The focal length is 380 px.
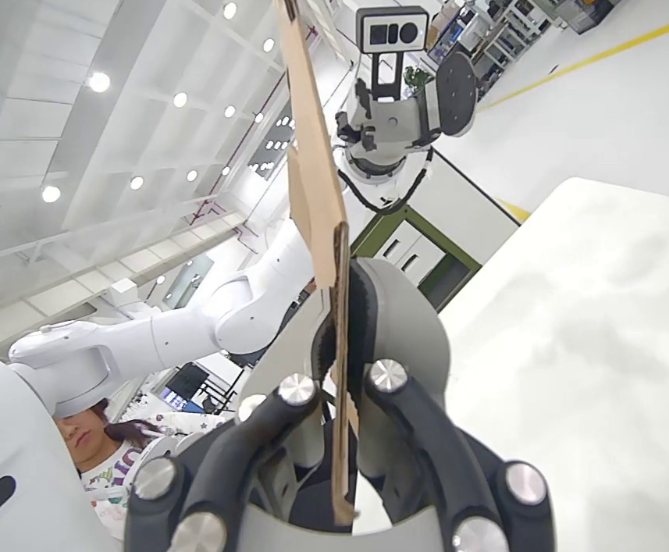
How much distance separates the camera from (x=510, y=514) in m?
0.060

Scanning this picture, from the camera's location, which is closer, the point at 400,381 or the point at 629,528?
the point at 400,381

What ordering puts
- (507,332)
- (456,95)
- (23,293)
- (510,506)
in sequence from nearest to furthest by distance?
(510,506), (456,95), (507,332), (23,293)

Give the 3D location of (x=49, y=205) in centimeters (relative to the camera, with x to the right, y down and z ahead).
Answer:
(-358.2, -88.8, 474.3)

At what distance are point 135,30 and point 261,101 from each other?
2.692 metres

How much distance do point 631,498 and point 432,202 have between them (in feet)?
4.628

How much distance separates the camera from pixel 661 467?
0.227m

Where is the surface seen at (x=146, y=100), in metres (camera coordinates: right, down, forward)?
(-2.421, -2.263, 4.853)

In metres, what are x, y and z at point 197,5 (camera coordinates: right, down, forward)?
(-1.683, -3.316, 4.546)

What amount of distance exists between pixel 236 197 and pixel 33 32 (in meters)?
3.616

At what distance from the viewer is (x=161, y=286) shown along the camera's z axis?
632.2 cm

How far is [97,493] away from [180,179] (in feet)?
20.723

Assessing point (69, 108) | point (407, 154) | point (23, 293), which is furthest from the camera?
point (23, 293)

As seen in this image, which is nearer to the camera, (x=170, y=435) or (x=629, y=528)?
(x=629, y=528)

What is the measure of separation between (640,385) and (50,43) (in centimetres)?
528.7

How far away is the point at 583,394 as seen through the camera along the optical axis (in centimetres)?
32.3

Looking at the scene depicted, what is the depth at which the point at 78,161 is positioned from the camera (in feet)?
15.359

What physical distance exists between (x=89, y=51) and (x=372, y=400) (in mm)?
5454

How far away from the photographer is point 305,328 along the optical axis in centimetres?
10.5

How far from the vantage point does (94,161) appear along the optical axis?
482.0 cm

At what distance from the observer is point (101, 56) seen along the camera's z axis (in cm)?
436.1

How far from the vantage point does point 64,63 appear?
397.6 centimetres

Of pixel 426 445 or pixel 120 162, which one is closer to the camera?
pixel 426 445
